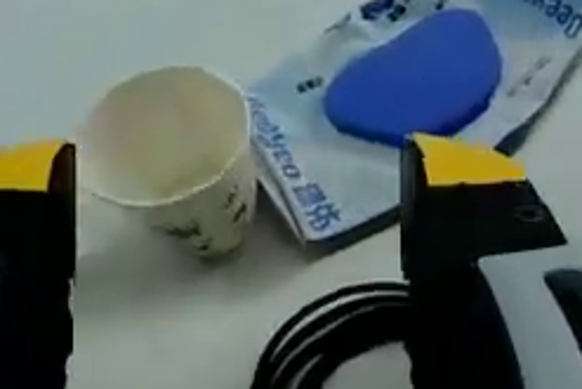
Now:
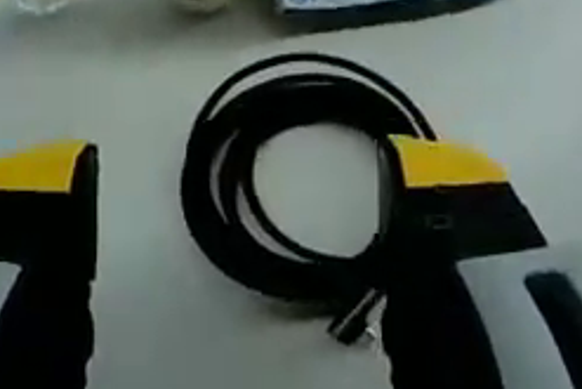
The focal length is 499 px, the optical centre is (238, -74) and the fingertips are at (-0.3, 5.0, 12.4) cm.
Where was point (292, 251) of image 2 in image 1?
out of view
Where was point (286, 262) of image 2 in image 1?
out of view
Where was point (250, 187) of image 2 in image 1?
out of view
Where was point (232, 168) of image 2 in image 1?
out of view
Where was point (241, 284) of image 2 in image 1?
out of view
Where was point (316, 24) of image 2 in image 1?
[346, 241]
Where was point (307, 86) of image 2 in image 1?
[356, 319]
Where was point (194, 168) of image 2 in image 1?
out of view
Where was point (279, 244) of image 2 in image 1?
out of view
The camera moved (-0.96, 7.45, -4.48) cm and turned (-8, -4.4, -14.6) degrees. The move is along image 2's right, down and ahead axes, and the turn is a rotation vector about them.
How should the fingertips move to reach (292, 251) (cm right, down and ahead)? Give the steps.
In image 1: out of view, so can't triangulate
Estimated depth ≈ 16.1 cm
Right of the camera ≈ 2.0 cm
Down from the camera ≈ 12.5 cm
From the fingertips = (right, down, depth) − fingertips = (2.0, 12.5, 16.1) − (-0.3, 5.0, 12.4) = (2.3, 7.5, 3.7) cm
If I closed now, would that point be between the fingertips? no
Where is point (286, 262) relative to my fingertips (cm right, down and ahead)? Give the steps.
In image 1: out of view, so can't triangulate
Estimated depth ≈ 15.0 cm
Right of the camera ≈ 1.7 cm
Down from the camera ≈ 12.2 cm
From the fingertips = (right, down, depth) − fingertips = (1.7, 12.2, 15.0) − (-0.3, 5.0, 12.4) = (2.0, 7.2, 2.6) cm
If I closed now, would that point be between the fingertips? no
